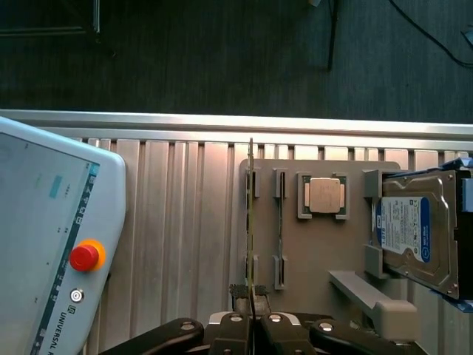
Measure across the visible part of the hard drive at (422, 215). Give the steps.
True size ≈ 10.3 cm
Opposite edges: (422, 171), (422, 284)
Size in the image = 284 − 171 = 113 px
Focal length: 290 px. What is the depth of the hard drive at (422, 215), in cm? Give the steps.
Distance from the camera = focal length × true size ÷ size in the image = 290 × 10.3 ÷ 113 = 26.4 cm
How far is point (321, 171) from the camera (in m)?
0.377
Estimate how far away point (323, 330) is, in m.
0.098
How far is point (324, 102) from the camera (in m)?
1.238
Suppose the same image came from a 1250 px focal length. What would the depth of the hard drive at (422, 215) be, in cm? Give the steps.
Distance from the camera = focal length × true size ÷ size in the image = 1250 × 10.3 ÷ 113 = 113.9 cm
